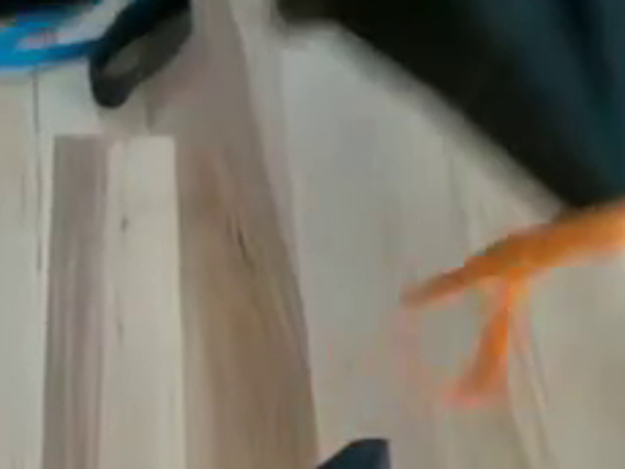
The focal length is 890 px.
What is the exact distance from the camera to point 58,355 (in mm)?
317

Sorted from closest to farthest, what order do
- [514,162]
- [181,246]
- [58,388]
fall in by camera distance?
1. [514,162]
2. [58,388]
3. [181,246]

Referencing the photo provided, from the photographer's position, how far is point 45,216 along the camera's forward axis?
0.346 metres

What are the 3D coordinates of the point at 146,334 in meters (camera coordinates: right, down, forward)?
(-0.056, 0.036, 0.324)

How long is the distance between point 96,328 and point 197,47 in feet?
0.446

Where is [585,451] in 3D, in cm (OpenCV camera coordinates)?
(10.0, 8.0, 31.1)

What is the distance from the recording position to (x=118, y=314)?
1.073 ft

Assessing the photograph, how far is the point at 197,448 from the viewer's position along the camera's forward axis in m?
0.303

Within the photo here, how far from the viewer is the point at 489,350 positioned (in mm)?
330

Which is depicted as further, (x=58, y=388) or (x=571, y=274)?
(x=571, y=274)

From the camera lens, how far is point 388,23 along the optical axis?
16.4cm

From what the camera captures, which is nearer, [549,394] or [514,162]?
[514,162]

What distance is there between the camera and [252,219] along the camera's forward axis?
0.353 m

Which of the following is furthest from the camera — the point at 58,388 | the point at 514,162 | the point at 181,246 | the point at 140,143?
the point at 140,143

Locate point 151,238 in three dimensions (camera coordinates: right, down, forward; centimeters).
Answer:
(-5.7, 0.2, 34.5)

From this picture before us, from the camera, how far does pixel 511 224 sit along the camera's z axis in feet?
1.188

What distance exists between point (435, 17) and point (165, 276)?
8.03 inches

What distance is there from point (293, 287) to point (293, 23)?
0.174 meters

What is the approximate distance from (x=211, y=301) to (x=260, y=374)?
0.034 meters

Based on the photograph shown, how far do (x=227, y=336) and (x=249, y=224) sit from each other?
4.8 centimetres

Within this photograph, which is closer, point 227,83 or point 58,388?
point 58,388

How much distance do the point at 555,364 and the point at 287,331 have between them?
102 mm

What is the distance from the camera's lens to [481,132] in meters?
0.158
